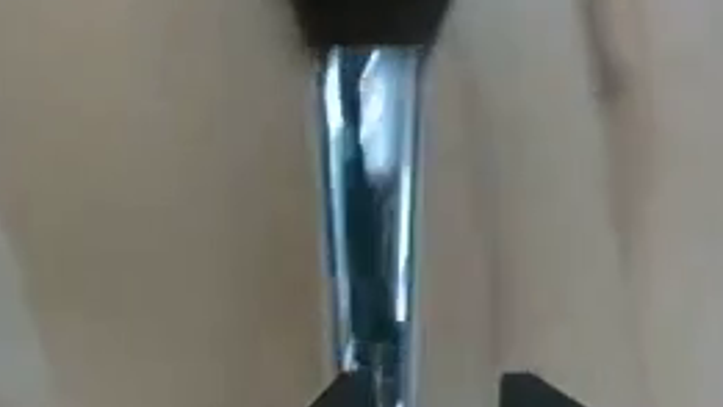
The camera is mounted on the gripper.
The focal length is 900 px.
The camera depth at the surface at (x=184, y=34) is 4.3 inches.
The makeup brush at (x=369, y=106) appears at a camera distance of 4.4 inches.
The z-distance from the camera to the surface at (x=674, y=59) is 4.7 inches.
The camera sees the surface at (x=206, y=17) at a depth of 4.3 inches.
